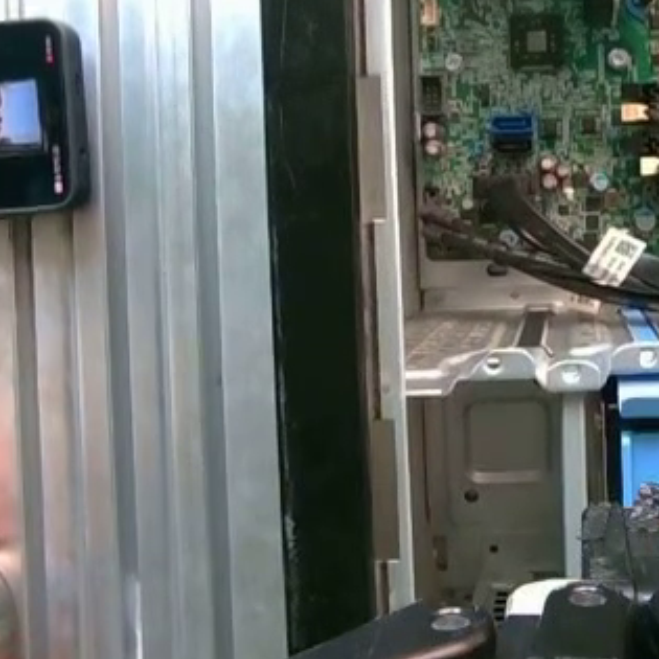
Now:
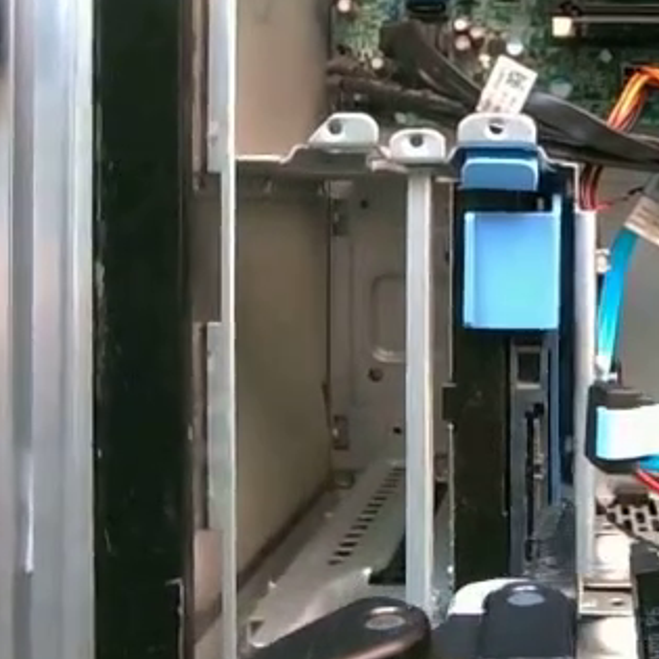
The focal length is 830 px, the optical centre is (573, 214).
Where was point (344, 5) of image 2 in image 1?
[432, 147]
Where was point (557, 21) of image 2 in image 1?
[645, 161]
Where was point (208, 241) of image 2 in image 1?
[385, 485]
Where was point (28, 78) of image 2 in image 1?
[119, 219]
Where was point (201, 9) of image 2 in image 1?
[369, 265]
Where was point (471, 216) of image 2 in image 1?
[628, 439]
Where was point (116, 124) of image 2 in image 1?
[298, 386]
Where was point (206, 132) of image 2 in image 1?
[378, 383]
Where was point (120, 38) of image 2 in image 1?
[299, 304]
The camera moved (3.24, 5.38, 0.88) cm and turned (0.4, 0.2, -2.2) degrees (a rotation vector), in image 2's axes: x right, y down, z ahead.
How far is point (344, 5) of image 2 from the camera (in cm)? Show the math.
Same point in image 1: (432, 147)
Lens distortion: small
Corrected for the turn = (432, 147) rotated by (-0.4, -0.2, 2.2) degrees = (432, 147)
Disparity in y = 147 - 5 = 142 px
Pixels from centre = 147 - 214 = -67 px
Depth = (focal length * move down - pixels from centre * move ahead) / disparity = (830 * 5.38 - (-67) * 0.88) / 142 = (4465.4 - (-58.96)) / 142 = 4524.36 / 142 = 31.9 cm
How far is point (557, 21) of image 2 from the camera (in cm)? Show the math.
Same point in image 1: (645, 161)
Lens distortion: small
Corrected for the turn = (645, 161) rotated by (-0.4, -0.2, 2.2) degrees = (644, 170)
Disparity in y = 170 - 21 = 149 px
Pixels from centre = 170 - 214 = -44 px
Depth = (focal length * move down - pixels from centre * move ahead) / disparity = (830 * 5.38 - (-44) * 0.88) / 149 = (4465.4 - (-38.72)) / 149 = 4504.12 / 149 = 30.2 cm
